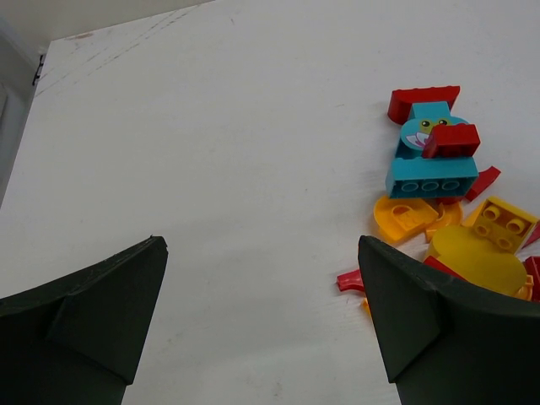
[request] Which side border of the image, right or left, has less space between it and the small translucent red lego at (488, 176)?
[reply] right
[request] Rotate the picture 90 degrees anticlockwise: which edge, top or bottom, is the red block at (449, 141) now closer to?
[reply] top
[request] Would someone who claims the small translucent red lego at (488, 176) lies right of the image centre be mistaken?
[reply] no
